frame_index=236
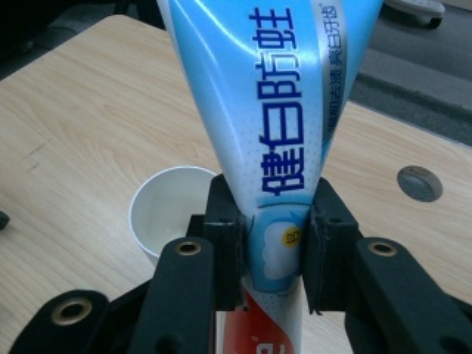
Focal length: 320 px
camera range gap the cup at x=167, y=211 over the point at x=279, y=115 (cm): 20
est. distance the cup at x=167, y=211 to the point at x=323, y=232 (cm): 21
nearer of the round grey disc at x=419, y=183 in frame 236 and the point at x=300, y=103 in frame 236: point at x=300, y=103 in frame 236
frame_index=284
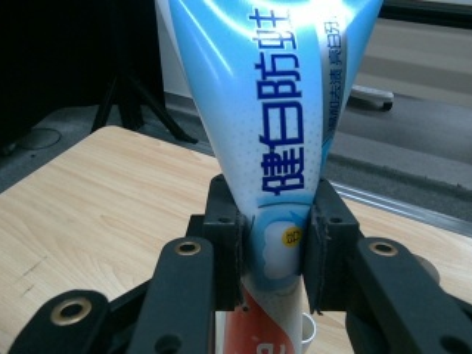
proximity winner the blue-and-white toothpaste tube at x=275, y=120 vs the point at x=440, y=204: blue-and-white toothpaste tube at x=275, y=120
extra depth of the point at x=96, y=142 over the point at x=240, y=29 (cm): 49
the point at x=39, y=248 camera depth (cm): 39
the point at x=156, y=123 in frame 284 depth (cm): 185
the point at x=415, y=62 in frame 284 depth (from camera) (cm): 127
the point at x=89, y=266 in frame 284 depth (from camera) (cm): 37
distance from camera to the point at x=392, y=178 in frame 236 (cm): 36
